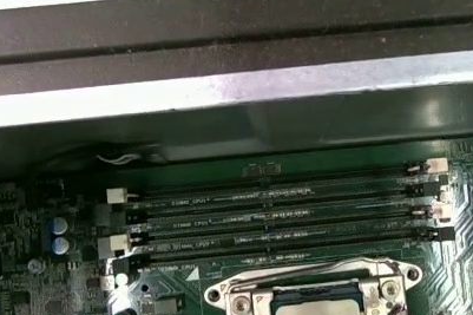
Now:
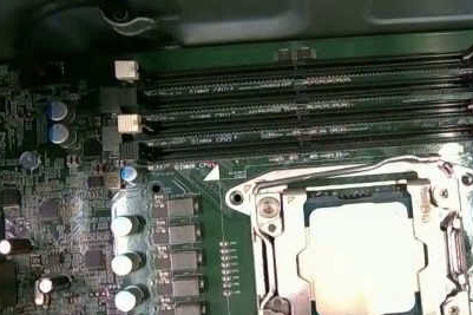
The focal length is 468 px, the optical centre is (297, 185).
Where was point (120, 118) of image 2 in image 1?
[112, 238]
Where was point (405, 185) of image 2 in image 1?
[357, 283]
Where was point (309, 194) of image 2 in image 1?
[275, 292]
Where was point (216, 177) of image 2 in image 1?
[196, 277]
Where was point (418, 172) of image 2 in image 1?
[369, 270]
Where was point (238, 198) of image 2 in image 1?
[216, 295]
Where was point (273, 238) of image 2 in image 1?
out of view
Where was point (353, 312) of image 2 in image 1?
out of view
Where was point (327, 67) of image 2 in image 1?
[290, 181]
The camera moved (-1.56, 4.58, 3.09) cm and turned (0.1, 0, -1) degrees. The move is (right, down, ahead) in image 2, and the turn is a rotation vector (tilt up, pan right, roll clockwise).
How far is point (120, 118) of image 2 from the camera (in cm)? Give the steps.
In image 1: (112, 238)
Lens distortion: small
With the camera's turn undone = (112, 238) rotated by (-0.1, 0, 1) degrees = (111, 236)
Shift in y = 236 - 118 = 118 px
Pixels from centre = 236 - 185 = 51 px
Depth = (focal length × move down - pixels from centre × move ahead) / shift = (468 × 4.58 - 51 × 3.09) / 118 = (2143.44 - 157.59) / 118 = 1985.85 / 118 = 16.8 cm
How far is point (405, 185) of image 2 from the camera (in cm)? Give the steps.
In image 1: (357, 283)
Lens distortion: small
With the camera's turn undone = (357, 283) rotated by (-0.1, 0, 1) degrees = (355, 285)
Shift in y = 285 - 185 = 100 px
Pixels from centre = 285 - 185 = 100 px
Depth = (focal length × move down - pixels from centre × move ahead) / shift = (468 × 4.58 - 100 × 3.09) / 100 = (2143.44 - 309) / 100 = 1834.44 / 100 = 18.3 cm
